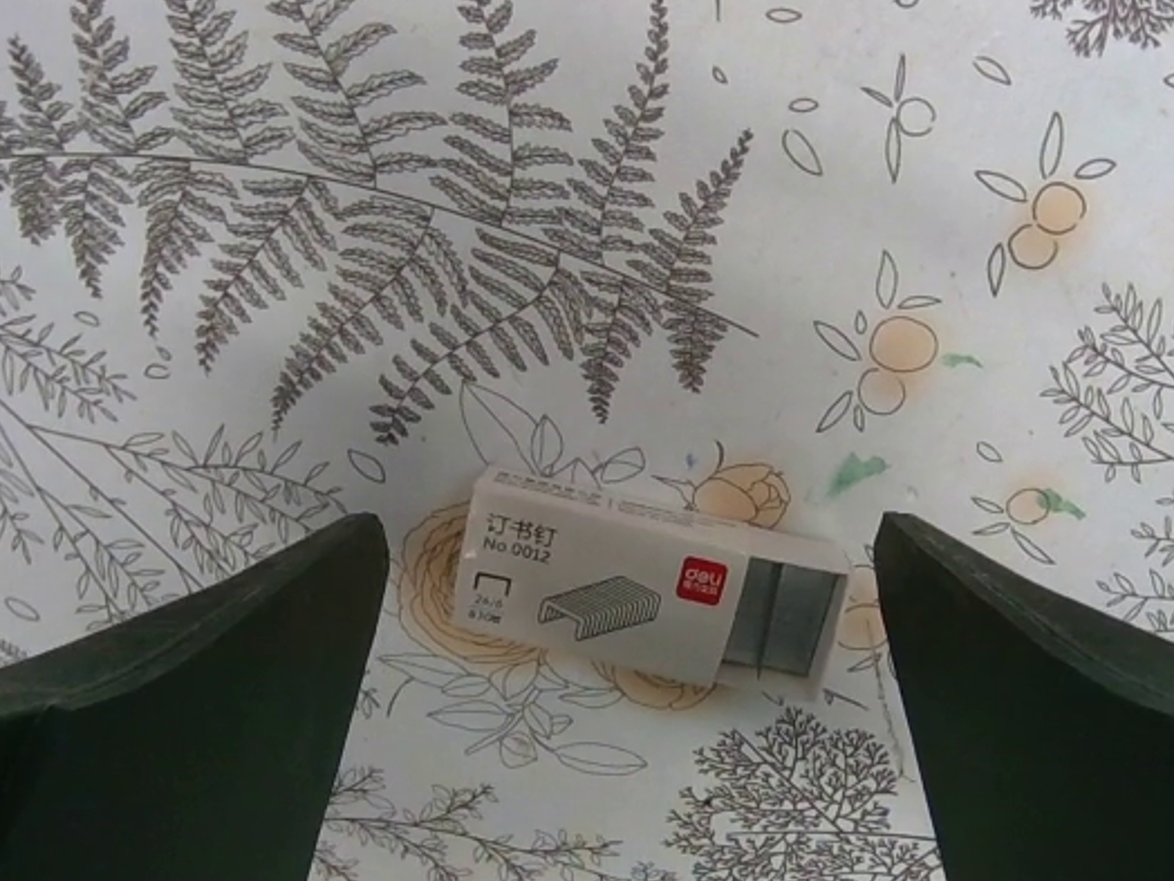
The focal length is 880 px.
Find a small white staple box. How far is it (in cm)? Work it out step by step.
Pixel: (664, 592)
Edge pixels: (465, 547), (835, 630)
Apparent span = √((835 − 465)² + (630 − 547)²) = 379 px
True span ≈ 7.3 cm
Depth = focal length × true span ÷ apparent span = 880 × 7.3 ÷ 379 = 16.9 cm
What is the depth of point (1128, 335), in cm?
16.6
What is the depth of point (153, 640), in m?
0.091
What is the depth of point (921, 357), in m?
0.170
